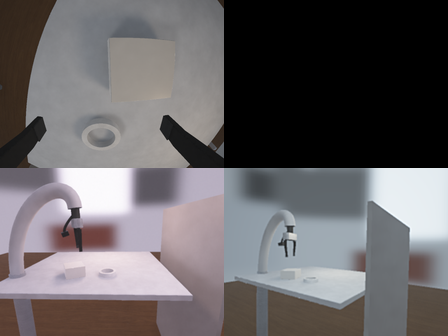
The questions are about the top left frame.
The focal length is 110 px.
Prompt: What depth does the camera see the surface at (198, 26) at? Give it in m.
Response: ~0.23 m

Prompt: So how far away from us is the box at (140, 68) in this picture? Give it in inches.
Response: ~7 in

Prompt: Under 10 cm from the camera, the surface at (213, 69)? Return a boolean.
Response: False

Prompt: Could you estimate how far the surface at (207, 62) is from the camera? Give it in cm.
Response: ~26 cm

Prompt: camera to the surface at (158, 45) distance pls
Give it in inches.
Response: ~7 in

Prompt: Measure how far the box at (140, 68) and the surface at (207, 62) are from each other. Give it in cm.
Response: ~27 cm

